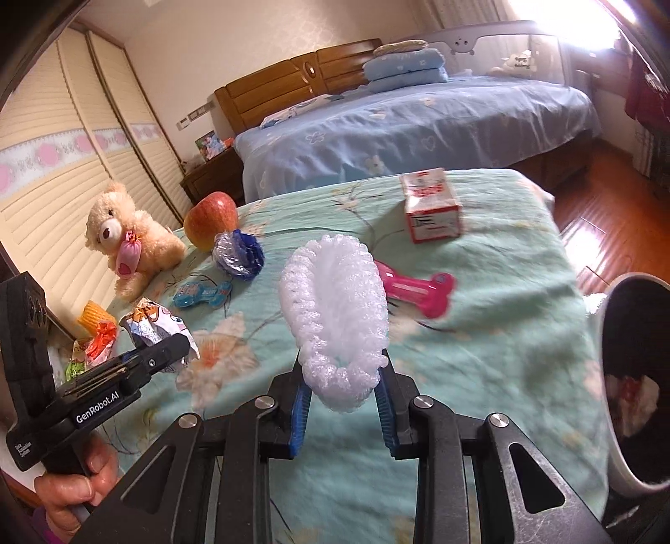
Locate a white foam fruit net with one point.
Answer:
(335,309)

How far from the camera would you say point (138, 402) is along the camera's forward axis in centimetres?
19.9

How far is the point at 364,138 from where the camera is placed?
1.505ft

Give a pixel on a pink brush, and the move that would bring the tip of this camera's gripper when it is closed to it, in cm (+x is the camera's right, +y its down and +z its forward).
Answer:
(414, 288), offset (5.1, -3.6, 4.8)

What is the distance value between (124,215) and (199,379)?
36.1cm

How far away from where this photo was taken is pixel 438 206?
0.644 ft

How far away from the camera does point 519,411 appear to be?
10.2 cm

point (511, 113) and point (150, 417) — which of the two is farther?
point (511, 113)

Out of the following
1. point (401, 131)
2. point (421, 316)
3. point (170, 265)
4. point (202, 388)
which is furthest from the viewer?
point (401, 131)

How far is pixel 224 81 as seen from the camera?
161.4cm

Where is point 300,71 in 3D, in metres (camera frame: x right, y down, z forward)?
(-0.375, -2.007, 1.748)

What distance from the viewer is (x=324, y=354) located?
0.093 metres

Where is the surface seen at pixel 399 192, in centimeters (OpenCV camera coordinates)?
(7.1, -11.4, 29.0)

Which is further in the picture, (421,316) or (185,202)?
(185,202)

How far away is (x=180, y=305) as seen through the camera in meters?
0.287

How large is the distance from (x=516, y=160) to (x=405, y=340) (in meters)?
0.792

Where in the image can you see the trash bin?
(615, 418)

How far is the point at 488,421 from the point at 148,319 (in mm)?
223

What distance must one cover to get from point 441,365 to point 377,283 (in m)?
0.072

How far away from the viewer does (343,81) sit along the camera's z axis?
191.8 centimetres
